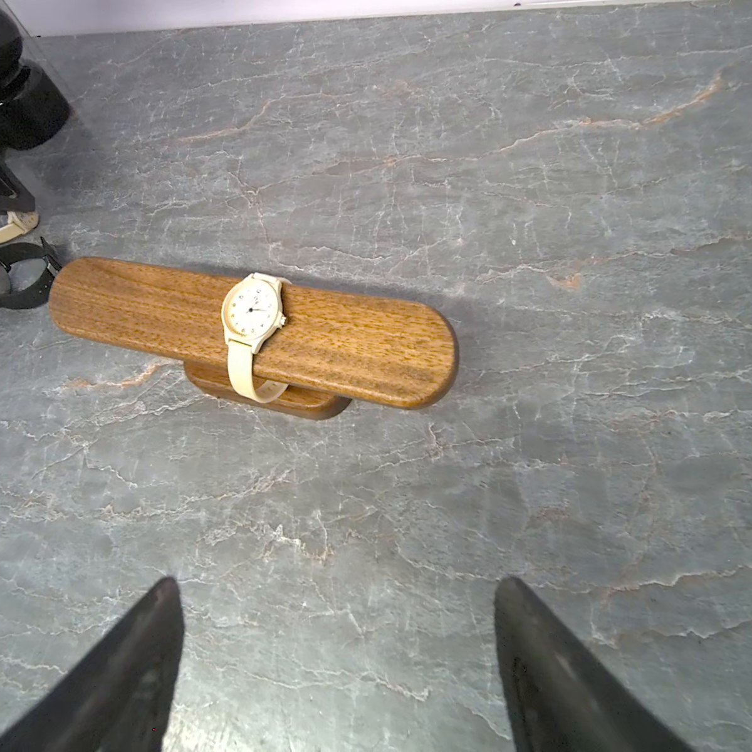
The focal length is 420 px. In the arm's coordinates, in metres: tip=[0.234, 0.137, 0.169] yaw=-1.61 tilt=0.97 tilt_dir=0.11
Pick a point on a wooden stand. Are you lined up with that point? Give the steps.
Wooden stand: pixel (371, 348)
Spot straight below the gripper: (396, 608)
Offset right in the picture ~ 0.001 m
Offset up in the picture ~ 0.103 m
Picture right, in the arm's axes = (cos(yaw), sin(yaw)) = (cos(-1.61), sin(-1.61)) = (-0.039, -0.999)
Picture up, in the arm's axes = (-sin(yaw), cos(yaw)) = (0.999, -0.039)
Move = offset right * picture right + offset up * picture up = 0.001 * (-0.039, -0.999) + 0.103 * (0.999, -0.039) = (0.103, -0.005) m
New position = tip + move = (0.234, 0.137) + (0.103, -0.005) = (0.337, 0.132) m
Distance to move = sqrt(0.103**2 + (-0.005)**2) = 0.103 m
Lined up (within 0.02 m)? 0.103 >= 0.02, so no
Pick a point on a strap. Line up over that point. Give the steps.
Strap: pixel (266, 393)
Spot straight below the gripper: (396, 608)
Offset right in the picture ~ -0.065 m
Offset up in the picture ~ 0.103 m
Picture right, in the arm's axes = (cos(yaw), sin(yaw)) = (cos(-1.61), sin(-1.61)) = (-0.039, -0.999)
Picture up, in the arm's axes = (-sin(yaw), cos(yaw)) = (0.999, -0.039)
Move = offset right * picture right + offset up * picture up = -0.065 * (-0.039, -0.999) + 0.103 * (0.999, -0.039) = (0.105, 0.061) m
New position = tip + move = (0.234, 0.137) + (0.105, 0.061) = (0.339, 0.198) m
Distance to move = sqrt(0.105**2 + 0.061**2) = 0.121 m
Already lined up (within 0.02 m)? 0.121 >= 0.02, so no
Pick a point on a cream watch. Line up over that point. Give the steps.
Cream watch: pixel (254, 317)
Spot straight below the gripper: (396, 608)
Offset right in the picture ~ -0.057 m
Offset up in the picture ~ 0.122 m
Picture right, in the arm's axes = (cos(yaw), sin(yaw)) = (cos(-1.61), sin(-1.61)) = (-0.039, -0.999)
Picture up, in the arm's axes = (-sin(yaw), cos(yaw)) = (0.999, -0.039)
Move = offset right * picture right + offset up * picture up = -0.057 * (-0.039, -0.999) + 0.122 * (0.999, -0.039) = (0.124, 0.052) m
New position = tip + move = (0.234, 0.137) + (0.124, 0.052) = (0.358, 0.189) m
Distance to move = sqrt(0.124**2 + 0.052**2) = 0.134 m
Already lined up (within 0.02 m)? 0.134 >= 0.02, so no
